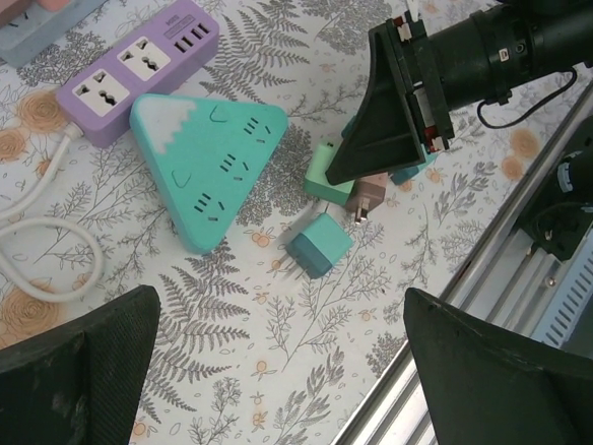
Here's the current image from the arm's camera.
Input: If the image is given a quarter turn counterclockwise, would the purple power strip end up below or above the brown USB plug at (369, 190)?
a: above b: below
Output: b
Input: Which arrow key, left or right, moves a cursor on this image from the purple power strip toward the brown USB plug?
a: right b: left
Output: a
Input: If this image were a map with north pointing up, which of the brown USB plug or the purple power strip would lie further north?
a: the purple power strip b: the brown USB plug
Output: a
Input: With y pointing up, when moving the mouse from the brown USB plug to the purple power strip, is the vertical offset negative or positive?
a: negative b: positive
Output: b
